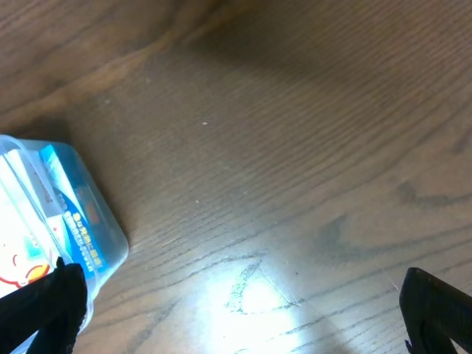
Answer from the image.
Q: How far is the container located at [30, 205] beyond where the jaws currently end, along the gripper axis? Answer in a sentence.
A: To be level with the container located at [30, 205], the gripper must still advance 98 millimeters.
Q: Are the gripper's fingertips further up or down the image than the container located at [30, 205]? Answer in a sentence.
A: In the image, the gripper's fingertips appear further down.
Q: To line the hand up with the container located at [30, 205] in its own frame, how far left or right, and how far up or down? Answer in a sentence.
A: To center the container located at [30, 205] on the tool axis, the gripper moves 132 millimeters left and 27 millimeters down.
